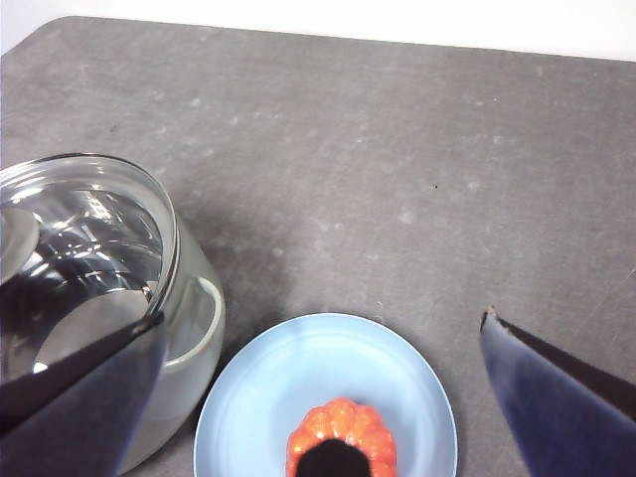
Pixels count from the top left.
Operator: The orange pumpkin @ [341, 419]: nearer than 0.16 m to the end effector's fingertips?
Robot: No.
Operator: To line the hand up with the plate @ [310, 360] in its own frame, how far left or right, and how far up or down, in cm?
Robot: Shift 1.3 cm left and 17.4 cm down.
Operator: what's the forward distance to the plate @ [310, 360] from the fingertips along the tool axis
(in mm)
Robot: About 217 mm along the axis.
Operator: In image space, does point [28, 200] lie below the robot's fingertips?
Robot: No.
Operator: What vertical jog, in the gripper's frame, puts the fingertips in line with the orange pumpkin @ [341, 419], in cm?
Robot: Go 16.1 cm down.
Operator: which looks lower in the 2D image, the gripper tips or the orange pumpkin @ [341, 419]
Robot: The orange pumpkin @ [341, 419] is lower in the 2D image.
